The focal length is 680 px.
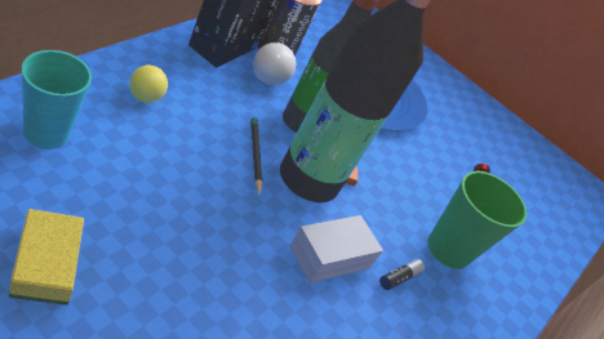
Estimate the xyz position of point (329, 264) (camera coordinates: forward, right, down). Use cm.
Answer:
(79.4, 3.1, 10.9)

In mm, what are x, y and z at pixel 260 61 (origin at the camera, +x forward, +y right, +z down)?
(998, -62, -160)

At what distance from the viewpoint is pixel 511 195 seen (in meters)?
0.897

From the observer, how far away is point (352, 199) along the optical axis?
93.6 cm

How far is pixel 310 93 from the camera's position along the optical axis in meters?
0.938

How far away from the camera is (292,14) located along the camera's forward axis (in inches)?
40.08

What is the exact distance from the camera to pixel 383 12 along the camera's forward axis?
0.748 metres

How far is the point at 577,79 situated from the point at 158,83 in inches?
28.69

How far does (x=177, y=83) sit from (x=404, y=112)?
373 mm

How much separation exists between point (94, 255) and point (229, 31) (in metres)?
0.402

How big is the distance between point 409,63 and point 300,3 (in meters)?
0.305

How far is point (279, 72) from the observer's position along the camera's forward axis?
99.6 centimetres

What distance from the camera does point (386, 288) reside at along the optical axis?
33.22 inches

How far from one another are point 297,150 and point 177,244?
0.202 meters

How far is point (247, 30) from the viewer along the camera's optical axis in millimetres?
1012

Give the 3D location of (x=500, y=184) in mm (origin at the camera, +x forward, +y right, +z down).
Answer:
(902, 252, 19)

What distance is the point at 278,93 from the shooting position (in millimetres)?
1032
